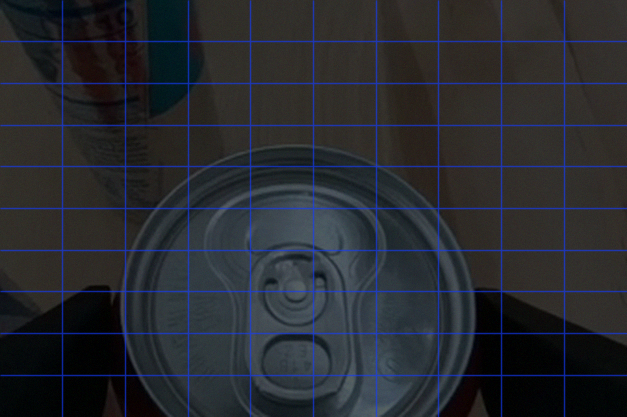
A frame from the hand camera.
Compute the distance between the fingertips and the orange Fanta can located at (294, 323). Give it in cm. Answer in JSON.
{"answer_cm": 2}
